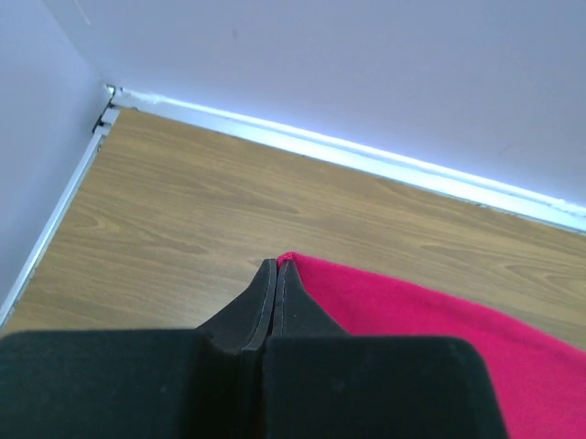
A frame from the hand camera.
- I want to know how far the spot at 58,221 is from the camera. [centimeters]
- 42.3 cm.
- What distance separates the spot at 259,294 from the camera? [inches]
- 4.1 in.
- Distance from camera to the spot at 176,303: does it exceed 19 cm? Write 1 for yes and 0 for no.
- 1
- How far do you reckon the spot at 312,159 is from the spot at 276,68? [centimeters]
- 12.0 cm.
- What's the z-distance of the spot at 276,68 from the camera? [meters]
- 0.371 m.
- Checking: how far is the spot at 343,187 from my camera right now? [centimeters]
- 43.7 cm.
